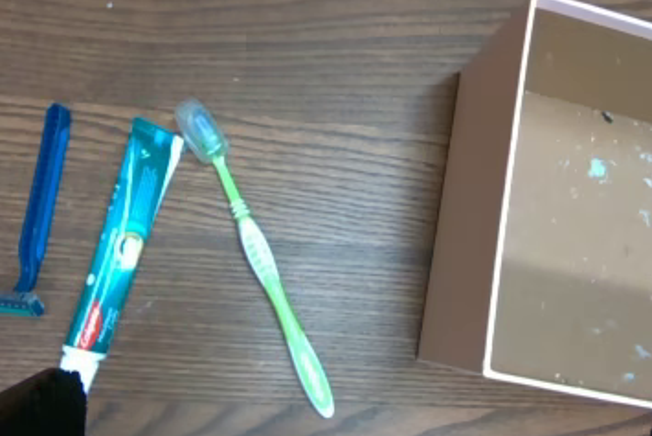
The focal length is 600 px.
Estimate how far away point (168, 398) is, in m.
0.31
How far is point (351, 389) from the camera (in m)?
0.33
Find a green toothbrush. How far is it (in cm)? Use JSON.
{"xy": [202, 135], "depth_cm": 32.4}
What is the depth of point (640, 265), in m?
0.38
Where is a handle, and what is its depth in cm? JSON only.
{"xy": [56, 135], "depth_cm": 32.0}
